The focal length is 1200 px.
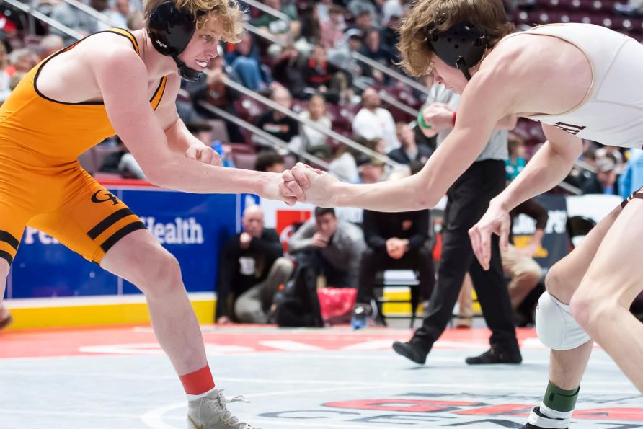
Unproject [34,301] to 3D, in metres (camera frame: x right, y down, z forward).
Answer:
(-2.41, 0.73, 10.07)

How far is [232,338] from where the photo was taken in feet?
30.3

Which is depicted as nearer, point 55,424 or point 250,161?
point 55,424

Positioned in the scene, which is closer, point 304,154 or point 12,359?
point 12,359

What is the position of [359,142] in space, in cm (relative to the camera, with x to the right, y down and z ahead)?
(44, -85, 1414)

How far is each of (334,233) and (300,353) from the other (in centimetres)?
321

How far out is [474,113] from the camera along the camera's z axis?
10.8 feet

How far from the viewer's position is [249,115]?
13.8 m

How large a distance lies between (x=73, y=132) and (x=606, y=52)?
171 cm

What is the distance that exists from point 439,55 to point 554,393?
45.1 inches

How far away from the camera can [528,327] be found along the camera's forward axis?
10.5 m

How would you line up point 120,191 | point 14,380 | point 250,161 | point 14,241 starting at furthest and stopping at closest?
point 250,161 → point 120,191 → point 14,380 → point 14,241

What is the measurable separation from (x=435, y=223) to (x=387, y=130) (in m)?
3.64

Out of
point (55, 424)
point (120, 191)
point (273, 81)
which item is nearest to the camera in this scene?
point (55, 424)

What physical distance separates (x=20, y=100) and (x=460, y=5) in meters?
1.45

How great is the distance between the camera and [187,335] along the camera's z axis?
4.02m

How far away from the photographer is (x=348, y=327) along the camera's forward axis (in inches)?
418

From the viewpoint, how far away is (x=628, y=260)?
10.3 feet

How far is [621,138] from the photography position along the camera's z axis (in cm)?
347

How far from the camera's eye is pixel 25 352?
315 inches

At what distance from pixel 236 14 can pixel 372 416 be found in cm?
183

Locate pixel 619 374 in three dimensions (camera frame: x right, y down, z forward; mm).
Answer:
(1645, 883, 6619)
